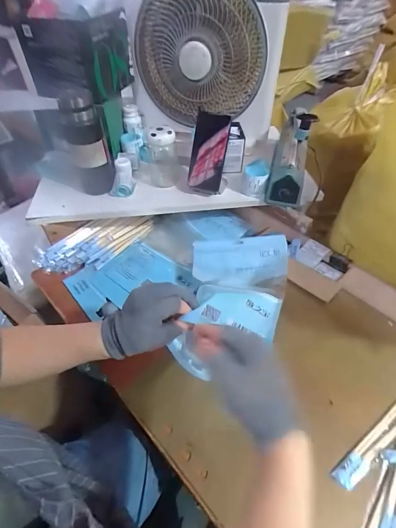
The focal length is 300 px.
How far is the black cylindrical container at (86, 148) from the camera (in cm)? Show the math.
Edge pixels: (71, 90), (101, 195)
Physical size ≈ 24.2 cm
Apparent size = √((101 - 71)² + (195 - 90)²) = 109 px
Depth = focal length × physical size / apparent size = 300 × 24.2 / 109 = 66.6 cm
